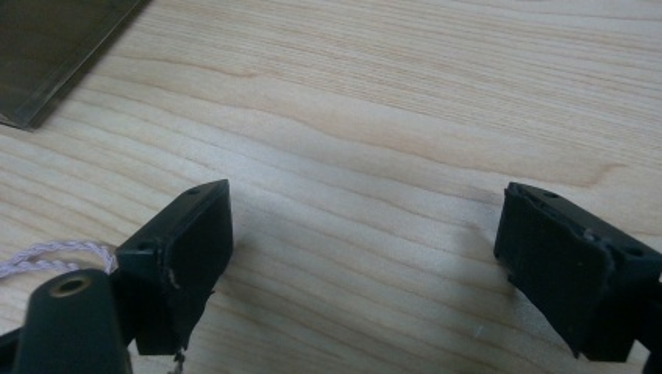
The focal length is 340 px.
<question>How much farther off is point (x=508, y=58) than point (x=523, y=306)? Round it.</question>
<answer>approx. 2 inches</answer>
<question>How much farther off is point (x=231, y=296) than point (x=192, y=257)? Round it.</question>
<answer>approx. 1 inch</answer>
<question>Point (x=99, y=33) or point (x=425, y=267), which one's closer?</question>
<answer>point (x=425, y=267)</answer>
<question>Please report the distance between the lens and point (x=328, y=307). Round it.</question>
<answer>approx. 4 inches</answer>
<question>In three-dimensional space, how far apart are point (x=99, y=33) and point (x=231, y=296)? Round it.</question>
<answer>approx. 5 inches</answer>
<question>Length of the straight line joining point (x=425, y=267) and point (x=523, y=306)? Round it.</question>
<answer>approx. 1 inch</answer>
